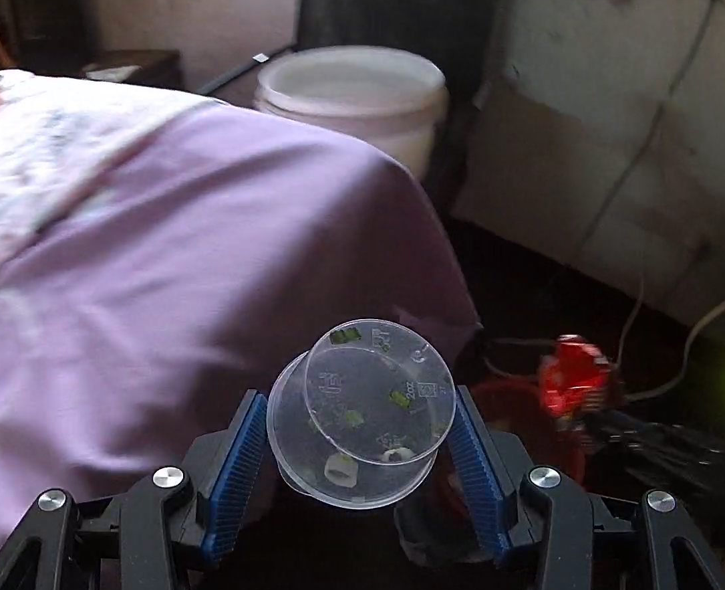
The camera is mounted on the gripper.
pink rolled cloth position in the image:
not in view
camera-to-purple cloth at pixel 123,281 distance:
17.8 cm
the red bin camera distance:
56.0 cm
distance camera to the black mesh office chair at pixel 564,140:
no black mesh office chair in this image
